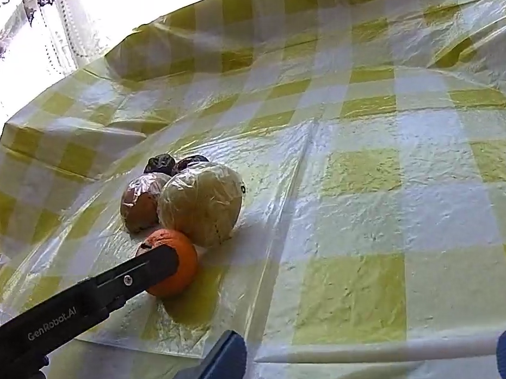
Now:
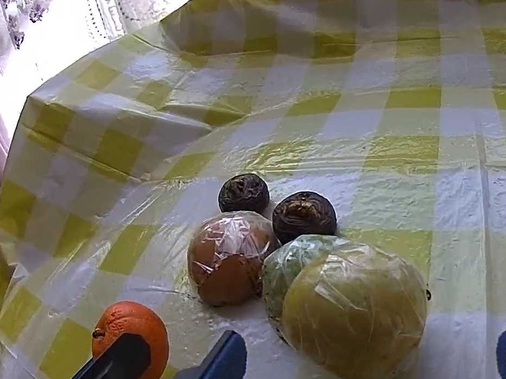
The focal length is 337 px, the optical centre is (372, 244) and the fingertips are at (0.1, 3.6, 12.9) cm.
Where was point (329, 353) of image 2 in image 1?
[177, 215]
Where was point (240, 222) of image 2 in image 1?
[151, 176]
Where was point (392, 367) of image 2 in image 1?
[213, 223]
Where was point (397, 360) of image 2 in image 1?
[216, 218]
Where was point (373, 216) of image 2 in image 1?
[235, 162]
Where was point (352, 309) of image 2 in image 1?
[186, 187]
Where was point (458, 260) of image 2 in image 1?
[279, 175]
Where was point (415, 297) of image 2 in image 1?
[225, 183]
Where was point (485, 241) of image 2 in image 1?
[299, 161]
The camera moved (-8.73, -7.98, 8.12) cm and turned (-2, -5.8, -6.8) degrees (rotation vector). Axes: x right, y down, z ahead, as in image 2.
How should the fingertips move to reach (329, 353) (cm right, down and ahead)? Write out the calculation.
Same point in image 1: (177, 215)
Lens distortion: too large to triangulate
Depth ≈ 12.0 cm
Right of the camera ≈ -1.6 cm
Down from the camera ≈ 4.1 cm
Offset = (right, down, depth) − fingertips = (-1.6, 4.1, 12.0) − (0.1, 3.6, 12.9) = (-1.7, 0.5, -0.9) cm
Between the fingers? yes
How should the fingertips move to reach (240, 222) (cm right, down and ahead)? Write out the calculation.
Same point in image 1: (151, 176)
Lens distortion: too large to triangulate
Depth ≈ 18.6 cm
Right of the camera ≈ -7.7 cm
Down from the camera ≈ -1.3 cm
Offset = (right, down, depth) − fingertips = (-7.7, -1.3, 18.6) − (0.1, 3.6, 12.9) = (-7.8, -4.9, 5.7) cm
Between the fingers? no
